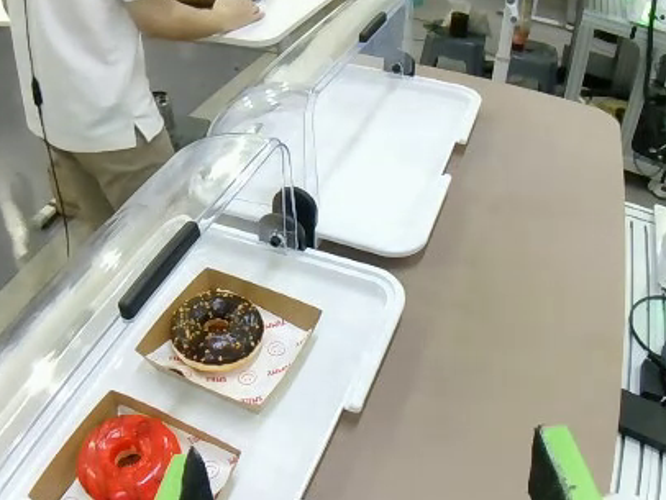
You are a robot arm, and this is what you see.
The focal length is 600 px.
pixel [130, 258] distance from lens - 41.8 cm
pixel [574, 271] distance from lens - 70.1 cm
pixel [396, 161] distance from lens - 84.6 cm
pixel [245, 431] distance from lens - 51.5 cm
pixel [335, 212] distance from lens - 75.2 cm
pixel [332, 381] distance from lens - 56.2 cm
